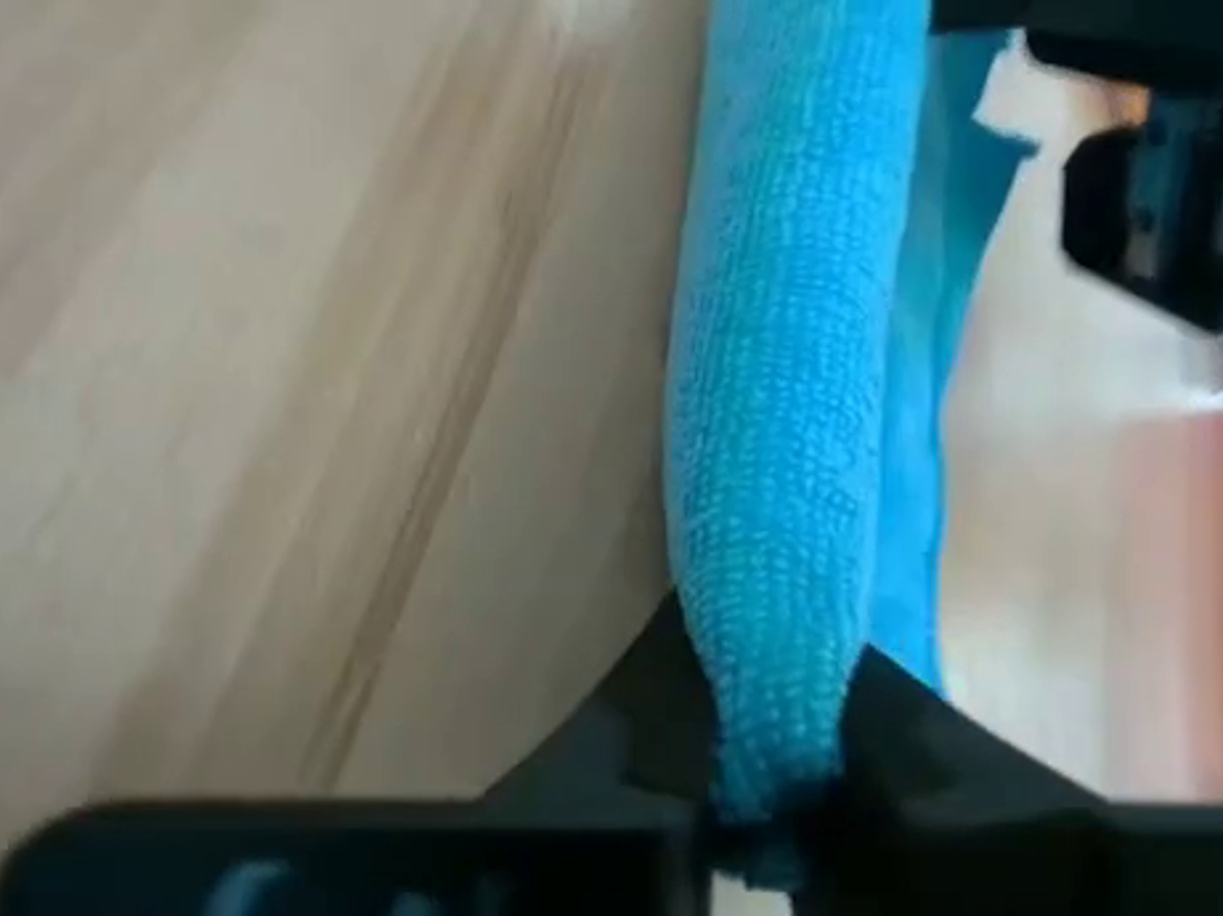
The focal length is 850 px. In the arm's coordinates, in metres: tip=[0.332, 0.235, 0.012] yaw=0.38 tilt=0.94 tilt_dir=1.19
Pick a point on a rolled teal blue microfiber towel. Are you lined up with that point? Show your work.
Rolled teal blue microfiber towel: pixel (797, 399)
Going straight down, the gripper lands at: (628, 635)
Gap right in the picture: about -0.017 m (measured parallel to the ground, though from here the point appears right of the landing spot)
Gap up in the picture: about 0.021 m
Picture right, in the arm's axes = (cos(yaw), sin(yaw)) = (cos(0.38), sin(0.38)) = (0.929, 0.371)
Picture up, in the arm's axes = (-sin(yaw), cos(yaw)) = (-0.371, 0.929)
Move = gap right * picture right + gap up * picture up = -0.017 * (0.929, 0.371) + 0.021 * (-0.371, 0.929) = (-0.024, 0.013) m
Target = tip + move = (0.332, 0.235) + (-0.024, 0.013) = (0.308, 0.248) m
Length of the move = sqrt((-0.024)^2 + 0.013^2) = 0.027 m
Lined up (within 0.02 m)? 0.027 >= 0.02, so no
